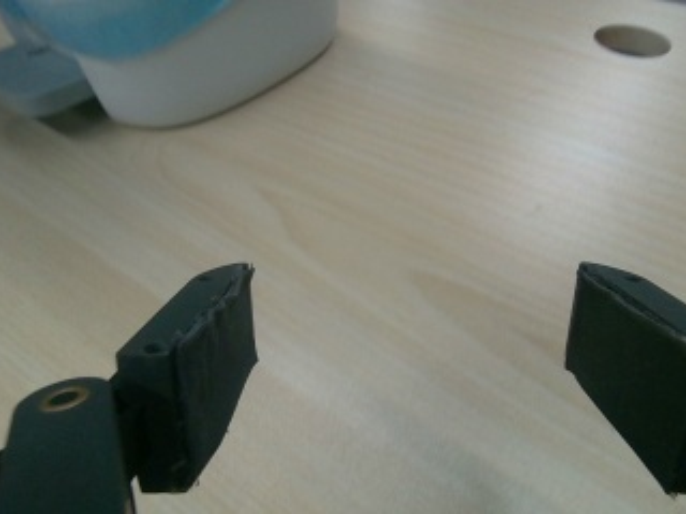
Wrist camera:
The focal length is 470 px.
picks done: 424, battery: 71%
Depth of pixel (133, 281) from the viewer? 0.193 m
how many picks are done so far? 424 picks
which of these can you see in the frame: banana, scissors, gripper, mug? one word gripper
How far is the bin at (204, 54) from me, looking through this camera? 0.241 m
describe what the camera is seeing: Two dark gripper fingers are open over a light wood-grain surface, with a blurry white and blue object at the upper left and a round hole at the upper right.
What margin of depth does pixel (459, 121) have over pixel (466, 234)? 0.055 m
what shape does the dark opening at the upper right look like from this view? an oval
Compute the depth of pixel (498, 341) in camera coordinates. 0.166 m
